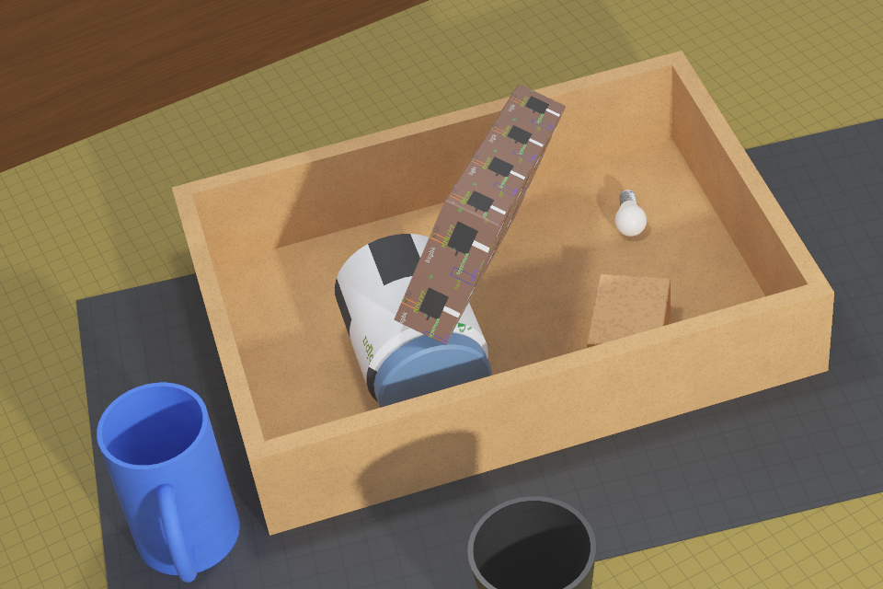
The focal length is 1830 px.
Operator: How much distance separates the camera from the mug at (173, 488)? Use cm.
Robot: Around 108 cm
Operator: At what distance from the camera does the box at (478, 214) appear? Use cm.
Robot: Around 109 cm
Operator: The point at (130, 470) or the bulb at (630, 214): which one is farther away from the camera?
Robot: The bulb at (630, 214)
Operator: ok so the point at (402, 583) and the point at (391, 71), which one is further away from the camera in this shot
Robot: The point at (391, 71)
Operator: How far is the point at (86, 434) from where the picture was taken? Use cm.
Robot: Around 123 cm
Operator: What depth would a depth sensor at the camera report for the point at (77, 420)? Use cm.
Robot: Around 124 cm
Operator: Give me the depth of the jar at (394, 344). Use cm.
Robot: Around 116 cm
